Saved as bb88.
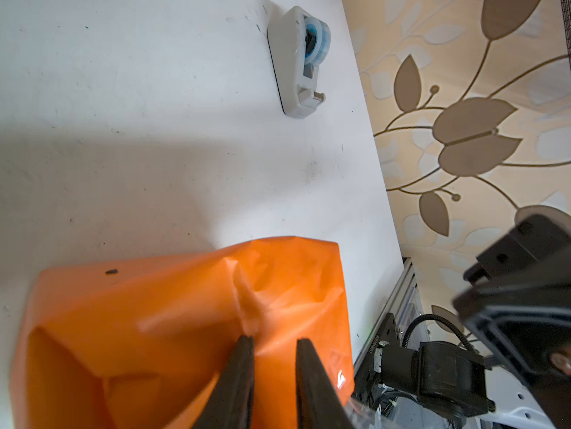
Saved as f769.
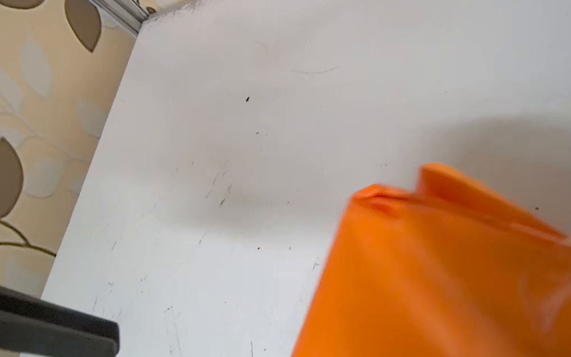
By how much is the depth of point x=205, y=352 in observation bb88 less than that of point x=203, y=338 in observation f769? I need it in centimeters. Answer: 22.3 cm
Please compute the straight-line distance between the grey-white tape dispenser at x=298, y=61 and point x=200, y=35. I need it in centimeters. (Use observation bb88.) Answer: ~12.3 cm
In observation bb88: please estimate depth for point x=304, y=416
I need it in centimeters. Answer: ~7.2 cm
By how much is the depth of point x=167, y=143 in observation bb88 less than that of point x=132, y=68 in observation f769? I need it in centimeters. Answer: 39.7 cm
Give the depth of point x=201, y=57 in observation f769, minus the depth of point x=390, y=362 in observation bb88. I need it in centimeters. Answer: 7.6 cm
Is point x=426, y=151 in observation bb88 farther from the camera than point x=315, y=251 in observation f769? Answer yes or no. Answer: Yes
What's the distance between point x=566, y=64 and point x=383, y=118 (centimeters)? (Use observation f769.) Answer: ~11.3 cm
